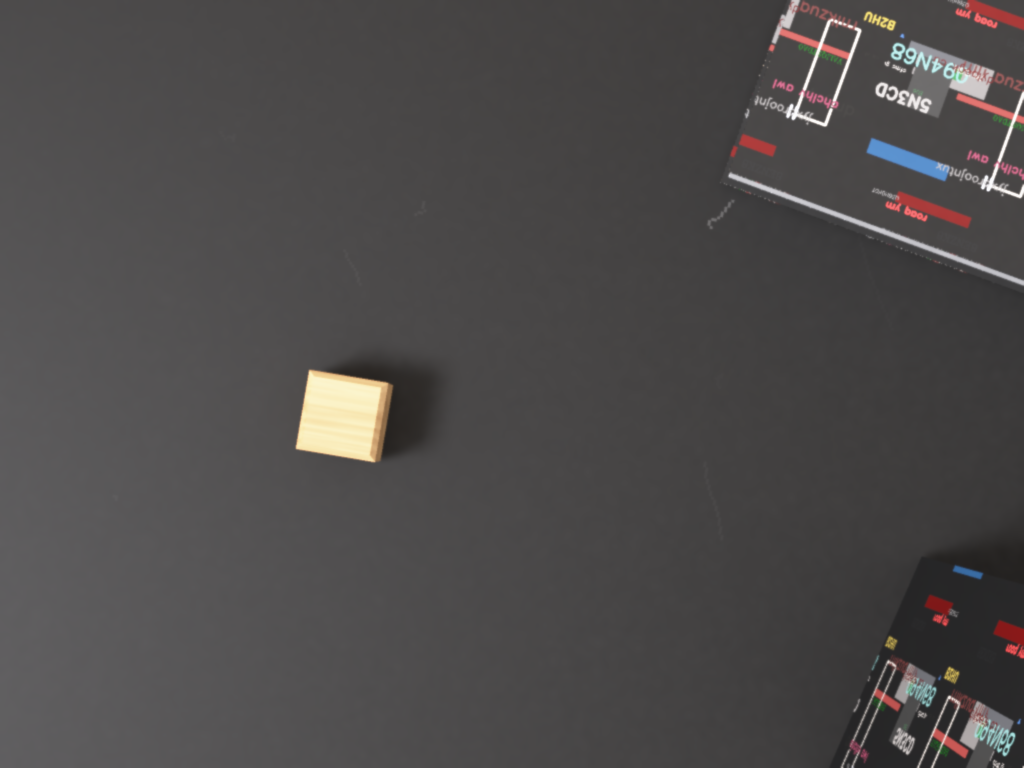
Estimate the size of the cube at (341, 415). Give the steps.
Real span ≈ 2.1 cm
Edge pixels: (303, 409), (386, 423)
Span in the image = √((386 - 303)² + (423 - 409)²) = 84 px
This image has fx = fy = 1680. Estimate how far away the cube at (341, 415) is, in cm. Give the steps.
Distance from the camera = focal length · real span / span in the image = 1680 · 2.1 / 84 = 42.0 cm
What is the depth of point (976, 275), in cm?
44.5
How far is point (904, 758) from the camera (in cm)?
38.2
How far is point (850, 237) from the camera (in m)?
0.446
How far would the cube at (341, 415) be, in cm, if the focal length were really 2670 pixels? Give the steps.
Distance from the camera = focal length · real span / span in the image = 2670 · 2.1 / 84 = 66.8 cm
